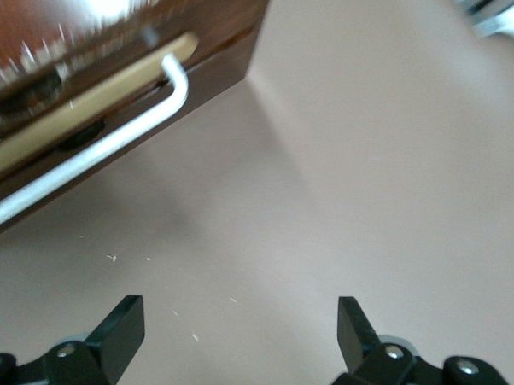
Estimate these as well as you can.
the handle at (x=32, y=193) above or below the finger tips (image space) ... above
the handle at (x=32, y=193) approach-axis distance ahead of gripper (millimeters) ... 33
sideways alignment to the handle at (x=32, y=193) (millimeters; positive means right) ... -125
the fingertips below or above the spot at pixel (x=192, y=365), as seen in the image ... above
